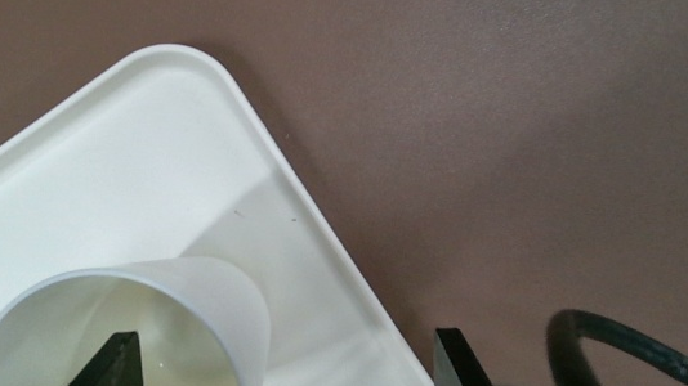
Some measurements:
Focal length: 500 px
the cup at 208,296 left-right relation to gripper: left
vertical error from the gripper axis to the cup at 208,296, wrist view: 1.5 centimeters up
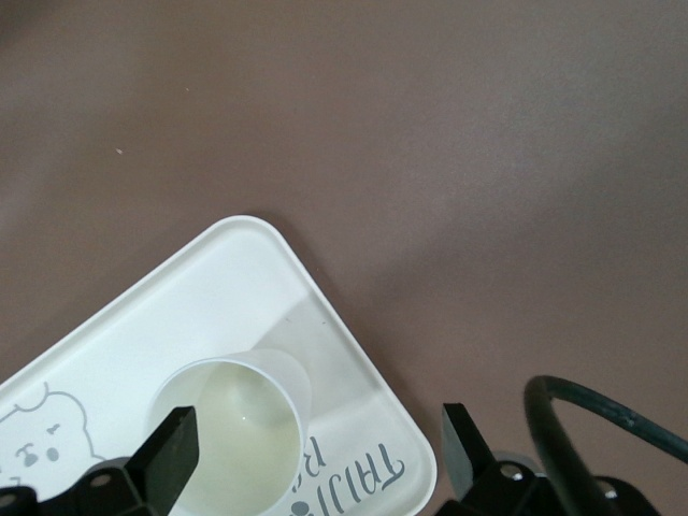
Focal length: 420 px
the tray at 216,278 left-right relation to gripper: left
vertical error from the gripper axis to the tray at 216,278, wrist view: 3.4 centimeters up
